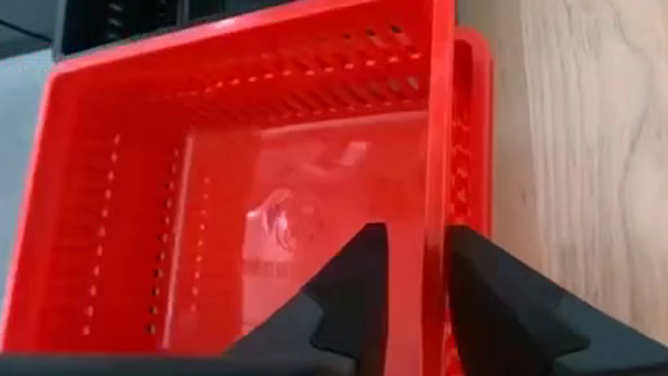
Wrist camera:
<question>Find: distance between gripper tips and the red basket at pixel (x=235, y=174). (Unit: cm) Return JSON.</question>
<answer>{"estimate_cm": 12.6}</answer>
